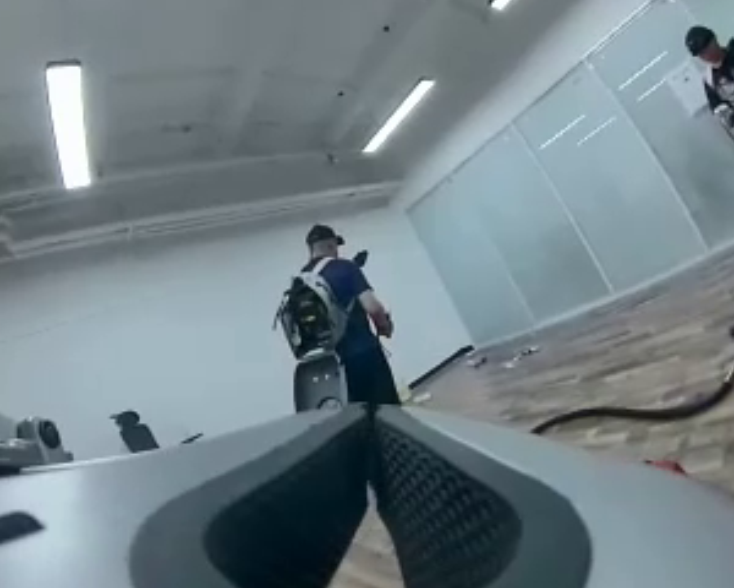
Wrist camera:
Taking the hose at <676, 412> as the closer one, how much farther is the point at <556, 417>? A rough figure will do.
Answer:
0.7 metres.
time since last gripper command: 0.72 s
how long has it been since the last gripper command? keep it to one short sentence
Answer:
it's been 0.72 s since the last gripper command.
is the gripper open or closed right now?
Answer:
closed, tips touching
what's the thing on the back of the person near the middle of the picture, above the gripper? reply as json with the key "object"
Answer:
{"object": "backpack"}
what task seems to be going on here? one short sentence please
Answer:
no clear task is visible, the gripper isn't holding anything and people are just standing around the room.
